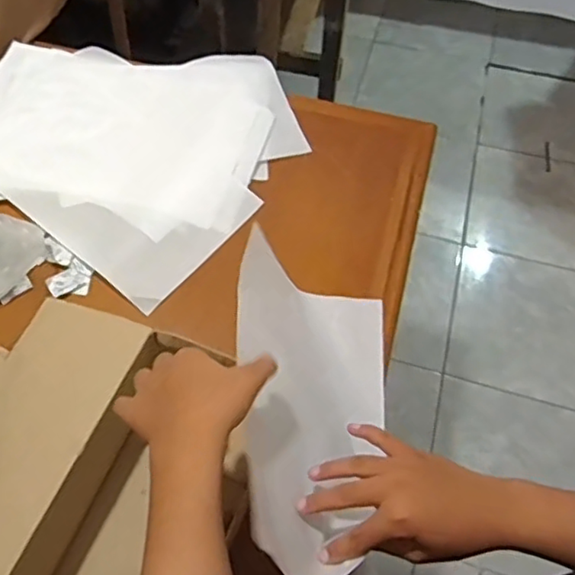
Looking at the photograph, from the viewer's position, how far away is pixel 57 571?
53.9 cm

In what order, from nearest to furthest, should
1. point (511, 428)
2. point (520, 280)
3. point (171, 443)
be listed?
point (171, 443) → point (511, 428) → point (520, 280)

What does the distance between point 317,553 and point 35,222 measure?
508mm

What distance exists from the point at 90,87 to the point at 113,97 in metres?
0.045

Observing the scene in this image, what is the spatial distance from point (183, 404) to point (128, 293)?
306mm

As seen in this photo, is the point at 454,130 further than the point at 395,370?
Yes

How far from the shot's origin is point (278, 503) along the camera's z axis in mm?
476

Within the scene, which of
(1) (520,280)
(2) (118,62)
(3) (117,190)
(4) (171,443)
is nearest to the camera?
(4) (171,443)

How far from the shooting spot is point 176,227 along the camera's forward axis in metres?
0.742

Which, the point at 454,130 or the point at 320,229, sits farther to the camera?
the point at 454,130

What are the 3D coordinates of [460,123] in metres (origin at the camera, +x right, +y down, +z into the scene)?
(0.561, -0.536, 2.025)

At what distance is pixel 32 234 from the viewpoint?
68.8 cm

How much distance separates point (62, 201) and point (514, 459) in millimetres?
1102

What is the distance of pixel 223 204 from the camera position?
77.0 centimetres

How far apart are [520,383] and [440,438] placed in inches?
9.48

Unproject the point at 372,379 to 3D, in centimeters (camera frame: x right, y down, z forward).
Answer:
(9.1, 9.9, 67.5)

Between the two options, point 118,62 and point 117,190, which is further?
point 118,62

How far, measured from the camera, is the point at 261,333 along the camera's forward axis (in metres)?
0.558

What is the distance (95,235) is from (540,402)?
1.137 metres

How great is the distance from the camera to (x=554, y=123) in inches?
79.09

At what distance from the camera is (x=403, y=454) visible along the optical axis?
0.481 metres

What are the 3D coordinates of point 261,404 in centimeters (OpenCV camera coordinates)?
(-2.2, 9.8, 51.4)

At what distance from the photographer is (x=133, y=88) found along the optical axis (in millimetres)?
852
